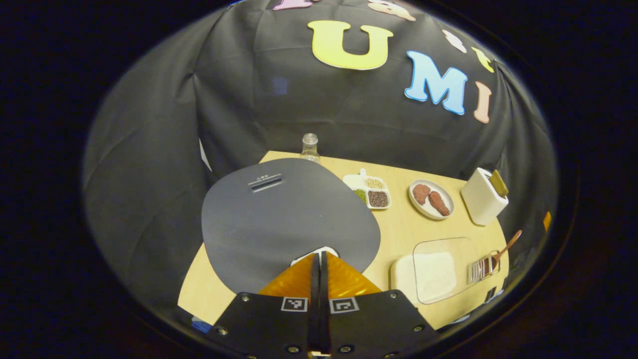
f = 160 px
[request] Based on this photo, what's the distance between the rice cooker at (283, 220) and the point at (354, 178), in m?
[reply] 0.437 m.
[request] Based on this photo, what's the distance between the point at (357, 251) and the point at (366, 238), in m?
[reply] 0.023 m.
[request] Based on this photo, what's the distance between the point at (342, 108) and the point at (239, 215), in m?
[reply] 0.590 m.
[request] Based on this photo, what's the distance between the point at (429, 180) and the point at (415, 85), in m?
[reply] 0.498 m.
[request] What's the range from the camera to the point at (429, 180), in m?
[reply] 0.619 m.
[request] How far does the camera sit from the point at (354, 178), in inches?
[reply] 22.9 in.
